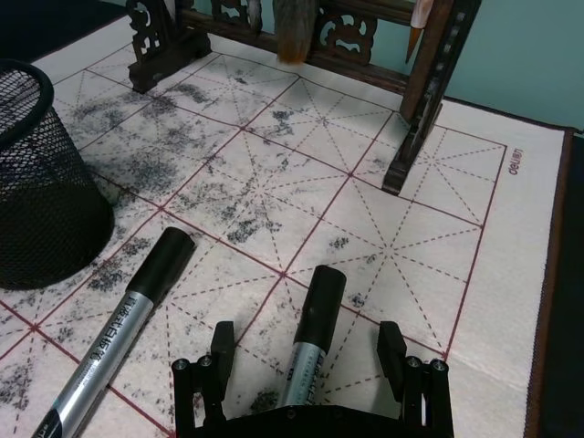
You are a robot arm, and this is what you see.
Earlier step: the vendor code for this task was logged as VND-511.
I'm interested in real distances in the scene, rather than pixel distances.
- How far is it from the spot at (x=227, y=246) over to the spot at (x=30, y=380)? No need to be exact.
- About 12 centimeters.
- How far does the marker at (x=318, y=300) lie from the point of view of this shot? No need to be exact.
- About 19 centimeters.
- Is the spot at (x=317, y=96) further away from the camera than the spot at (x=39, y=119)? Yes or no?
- Yes.
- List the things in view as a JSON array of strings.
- ["black and silver marker", "black and silver marker", "black mesh container", "dark carved brush stand", "hanging brushes", "white mat with red grid lines", "black gripper fingers"]
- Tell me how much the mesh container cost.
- Can't tell from the photo.
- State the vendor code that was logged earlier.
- VND-511
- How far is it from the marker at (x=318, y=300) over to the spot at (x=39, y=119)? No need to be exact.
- About 16 centimeters.
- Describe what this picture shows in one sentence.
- A gripper is positioned around a black and silver marker on an ink-stained white mat with a red grid, with another marker, a black mesh container and a dark carved brush stand nearby.
